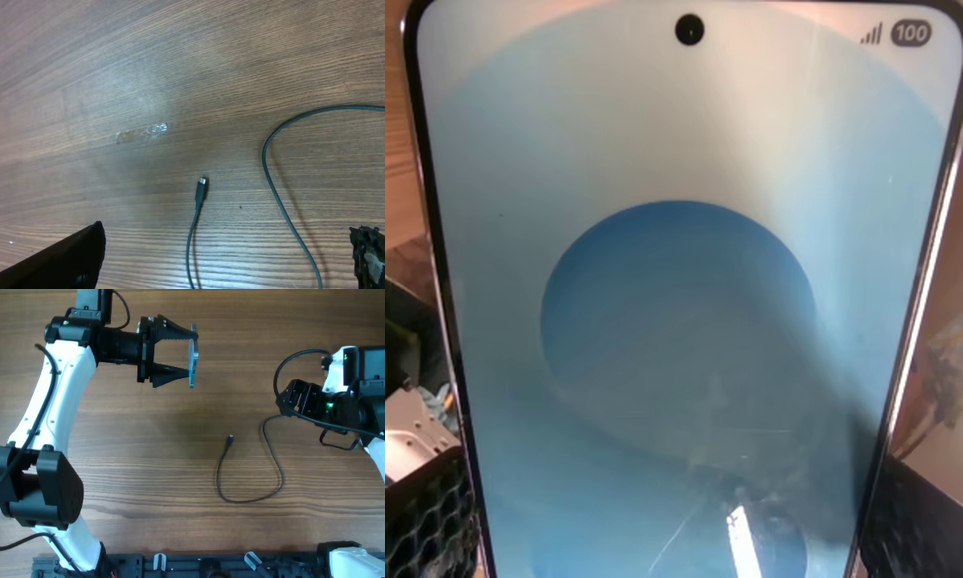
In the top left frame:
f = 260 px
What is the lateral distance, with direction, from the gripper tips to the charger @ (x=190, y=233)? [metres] left 0.051 m
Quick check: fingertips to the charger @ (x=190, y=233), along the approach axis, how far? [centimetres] 17.7 cm
